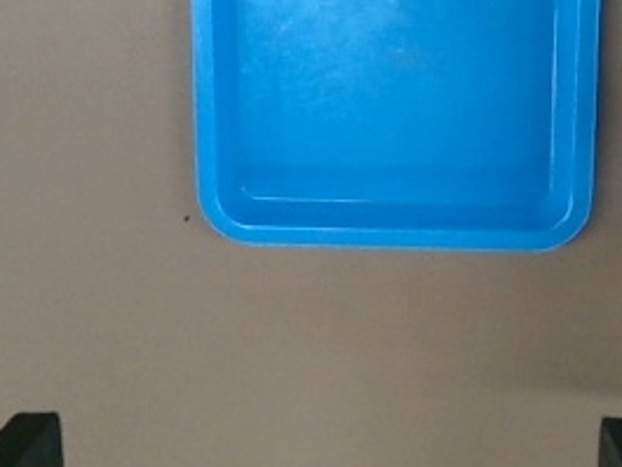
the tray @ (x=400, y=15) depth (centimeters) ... 60.2
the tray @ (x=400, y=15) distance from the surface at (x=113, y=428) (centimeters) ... 37.8
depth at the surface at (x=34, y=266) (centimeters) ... 69.5
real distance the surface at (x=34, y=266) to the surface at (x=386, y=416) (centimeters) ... 28.2
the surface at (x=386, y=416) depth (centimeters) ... 68.7
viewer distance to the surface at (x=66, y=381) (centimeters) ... 71.7
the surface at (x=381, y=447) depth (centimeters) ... 69.5
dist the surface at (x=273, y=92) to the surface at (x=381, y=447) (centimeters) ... 27.5
